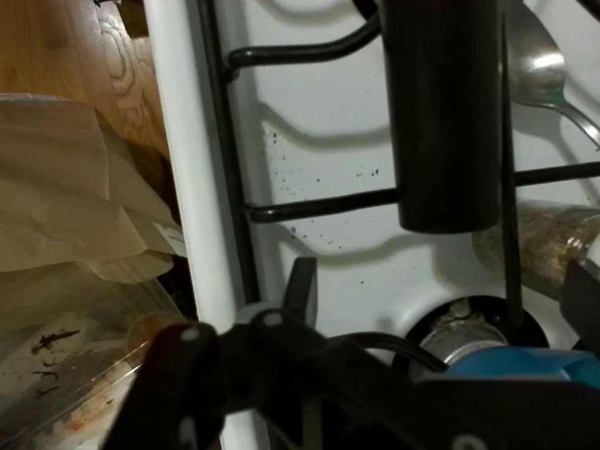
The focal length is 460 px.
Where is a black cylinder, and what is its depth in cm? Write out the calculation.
Location: (441, 36)
Edge pixels: (390, 116), (500, 116)
Span in pixels = 500 - 390 = 110 px
True span ≈ 3.7 cm
Depth = focal length · true span / span in pixels = 460 · 3.7 / 110 = 15.5 cm
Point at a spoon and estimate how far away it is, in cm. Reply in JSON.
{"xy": [536, 64], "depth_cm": 21.7}
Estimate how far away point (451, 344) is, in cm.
25.0
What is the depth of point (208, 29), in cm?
18.6
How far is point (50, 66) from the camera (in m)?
0.986
